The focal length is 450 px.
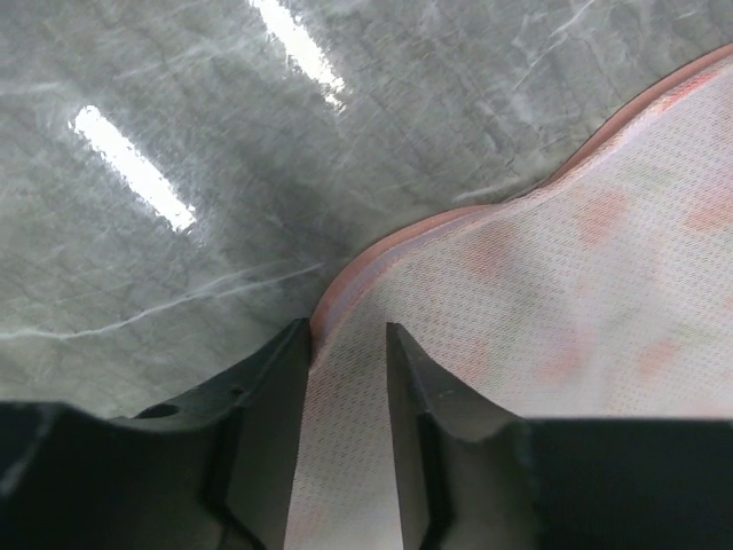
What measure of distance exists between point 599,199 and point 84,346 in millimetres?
177

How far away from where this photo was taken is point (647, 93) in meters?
0.149

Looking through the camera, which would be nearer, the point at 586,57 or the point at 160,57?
the point at 160,57

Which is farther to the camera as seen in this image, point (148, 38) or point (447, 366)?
point (447, 366)

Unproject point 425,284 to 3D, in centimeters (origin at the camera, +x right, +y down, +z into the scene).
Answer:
(2.0, 0.2, 14.8)

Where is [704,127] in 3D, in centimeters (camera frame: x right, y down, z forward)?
(11.5, -5.1, 15.0)

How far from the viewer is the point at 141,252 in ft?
0.446

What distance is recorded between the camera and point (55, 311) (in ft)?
0.449

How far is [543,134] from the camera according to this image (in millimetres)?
149

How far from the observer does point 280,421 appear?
104mm

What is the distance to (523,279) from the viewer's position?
0.509ft

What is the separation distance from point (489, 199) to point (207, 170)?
0.091 m

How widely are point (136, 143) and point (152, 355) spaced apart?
0.067 m

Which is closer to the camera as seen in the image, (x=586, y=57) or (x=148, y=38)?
(x=148, y=38)

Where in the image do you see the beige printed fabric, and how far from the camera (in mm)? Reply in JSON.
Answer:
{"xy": [550, 288], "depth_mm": 159}

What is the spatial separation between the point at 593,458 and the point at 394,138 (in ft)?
0.401

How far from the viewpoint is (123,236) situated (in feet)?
0.437

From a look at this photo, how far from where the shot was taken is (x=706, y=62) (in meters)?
0.150
